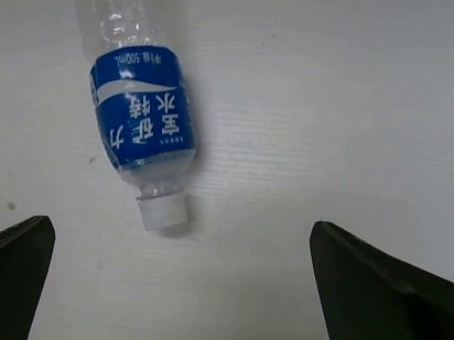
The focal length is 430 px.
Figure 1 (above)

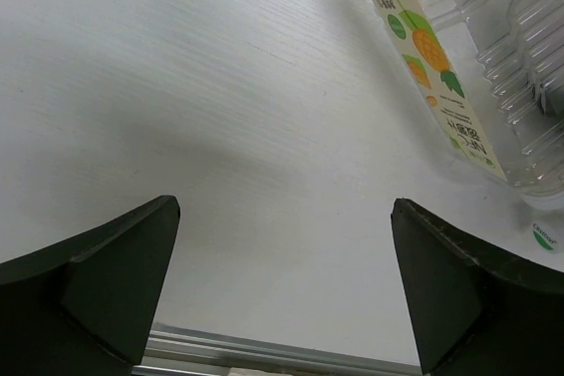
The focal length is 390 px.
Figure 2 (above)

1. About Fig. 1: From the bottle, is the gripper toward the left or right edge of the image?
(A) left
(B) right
(B)
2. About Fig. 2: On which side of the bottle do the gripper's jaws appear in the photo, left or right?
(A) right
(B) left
(B)
